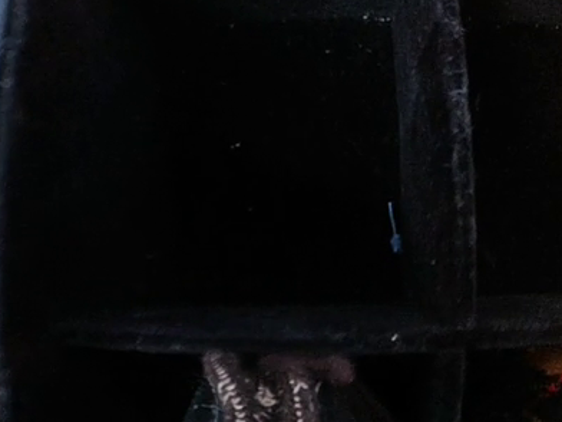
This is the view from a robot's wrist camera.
- Camera-to-black divided box located at (x=436, y=71) range?
- 3.5 inches
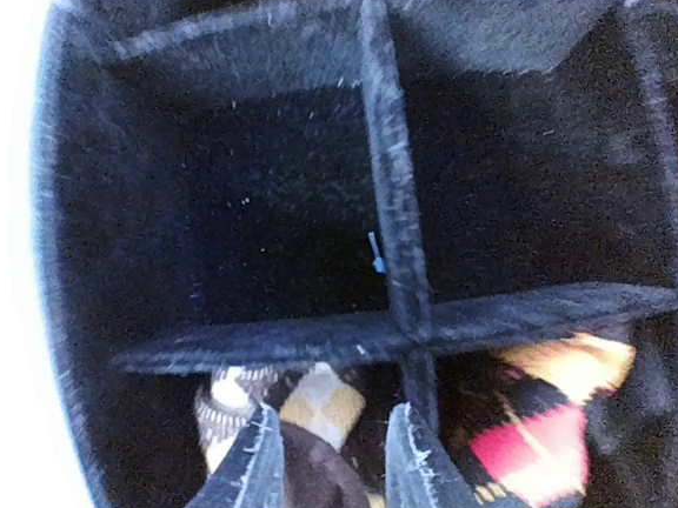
- Camera-to-red-and-orange sock located at (x=532, y=440) range?
- 3.7 inches
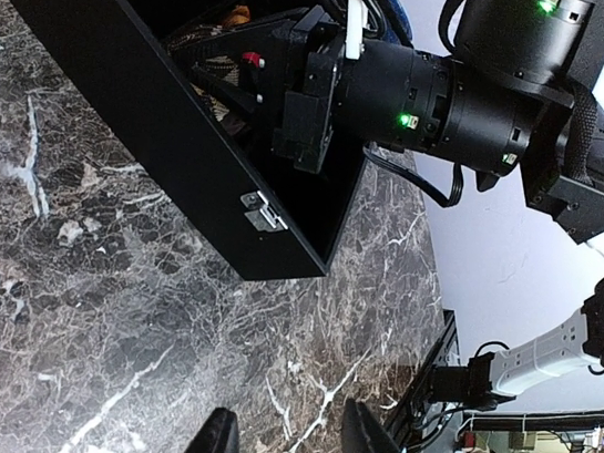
- Camera-to-spot at pixel (x=561, y=348) range?
- 15.0 inches
